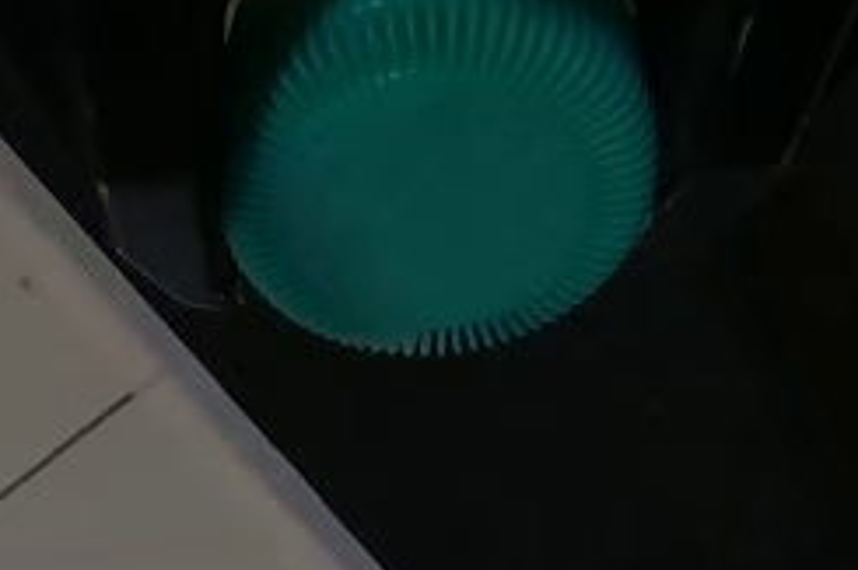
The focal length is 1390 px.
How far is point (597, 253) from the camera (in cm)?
8.8
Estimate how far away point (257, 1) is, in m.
0.08
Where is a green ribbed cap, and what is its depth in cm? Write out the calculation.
Position in the image: (443, 138)
Opposite edges: (236, 115), (649, 115)
Span in the image = 649 - 236 = 413 px
Real span ≈ 2.4 cm
Distance = focal length × real span / span in the image = 1390 × 2.4 / 413 = 8.1 cm
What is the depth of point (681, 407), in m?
0.62
